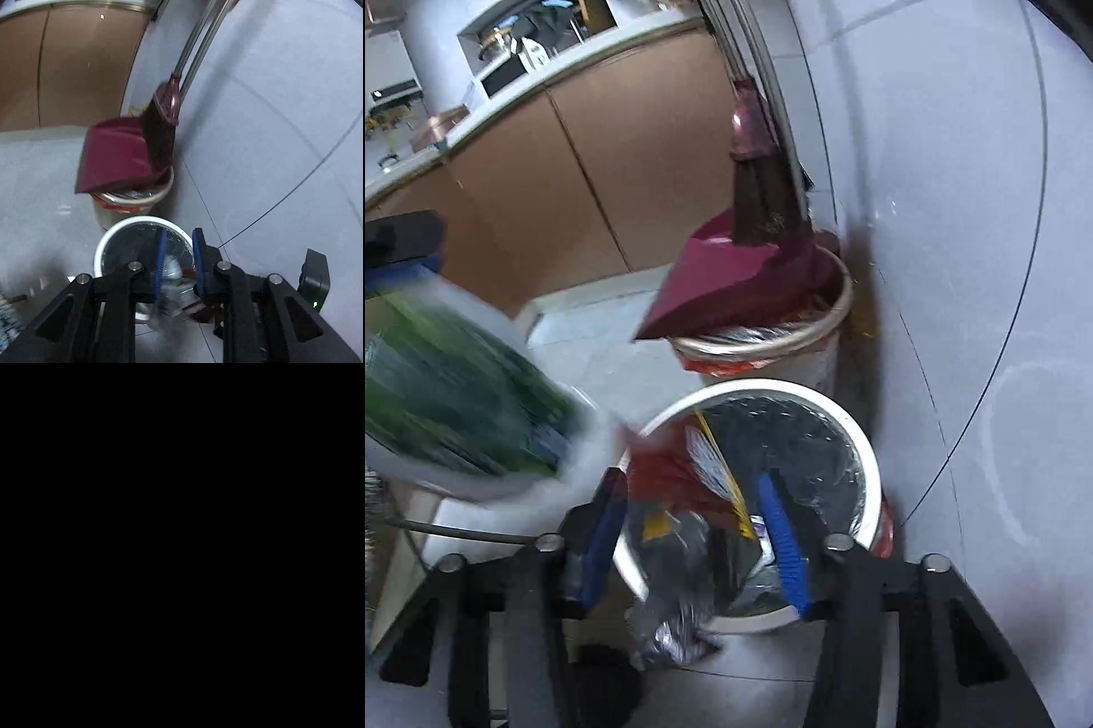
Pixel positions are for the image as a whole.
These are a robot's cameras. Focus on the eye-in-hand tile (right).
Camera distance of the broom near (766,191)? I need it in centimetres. approx. 29.7 centimetres
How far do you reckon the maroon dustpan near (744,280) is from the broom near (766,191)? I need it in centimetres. approx. 10.3 centimetres
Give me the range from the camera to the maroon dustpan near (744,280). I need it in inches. approx. 14.4 inches
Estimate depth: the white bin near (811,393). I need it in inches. approx. 13.4 inches
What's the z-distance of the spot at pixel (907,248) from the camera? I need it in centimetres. approx. 28.1 centimetres
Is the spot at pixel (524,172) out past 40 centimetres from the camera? yes
